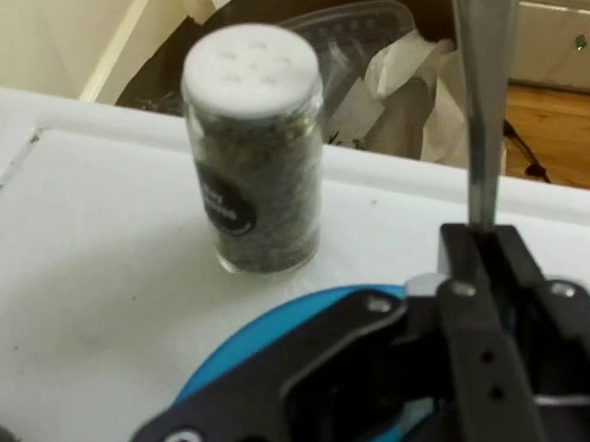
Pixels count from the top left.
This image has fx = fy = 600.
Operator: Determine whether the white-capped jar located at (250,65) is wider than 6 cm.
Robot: No.
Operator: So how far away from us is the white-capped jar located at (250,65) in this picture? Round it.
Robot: 18 cm.
